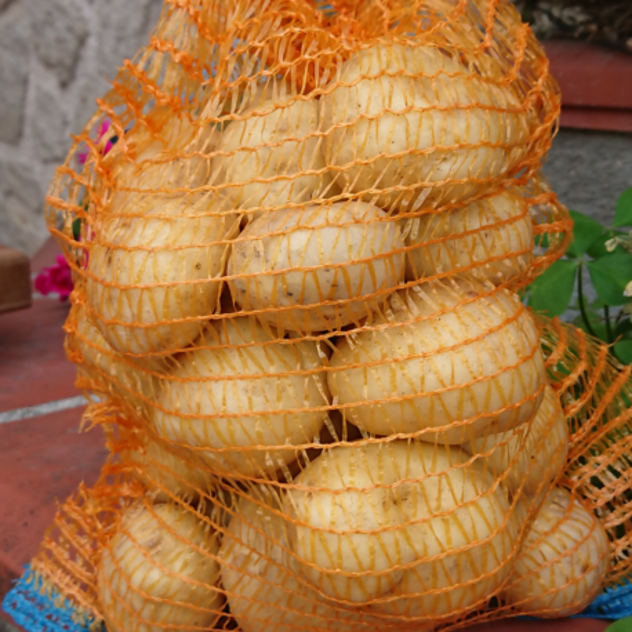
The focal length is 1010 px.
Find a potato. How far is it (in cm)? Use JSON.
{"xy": [402, 529], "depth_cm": 34.1}
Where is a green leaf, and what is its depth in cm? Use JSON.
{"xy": [554, 289], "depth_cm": 45.3}
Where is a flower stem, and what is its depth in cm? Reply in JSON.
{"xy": [581, 300], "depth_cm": 46.1}
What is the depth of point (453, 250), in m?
0.362
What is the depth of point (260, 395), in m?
0.347
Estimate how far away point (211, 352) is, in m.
0.355
